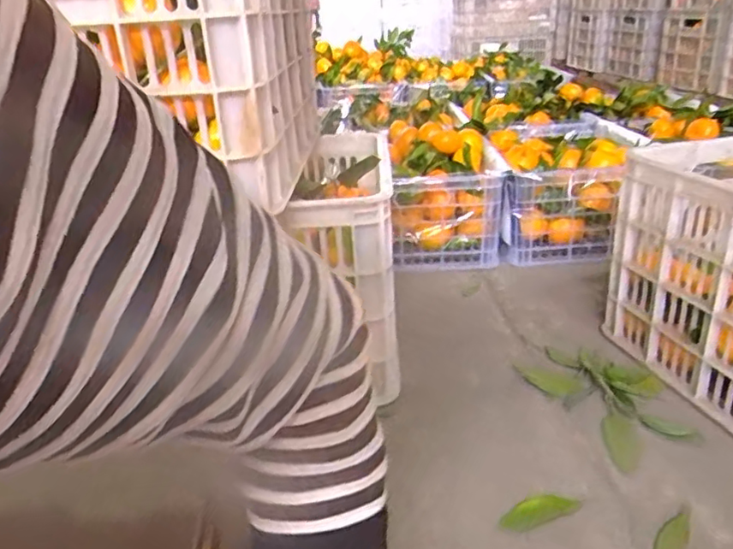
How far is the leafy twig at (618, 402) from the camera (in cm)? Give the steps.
Edge pixels: (516, 365), (630, 472)
Physical span ≈ 18.6 cm
Span in the image = sqrt((630 - 516)^2 + (472 - 365)^2) = 156 px
Focal length ≈ 600 px
Depth = focal length * physical span / span in the image = 600 * 18.6 / 156 = 71.5 cm
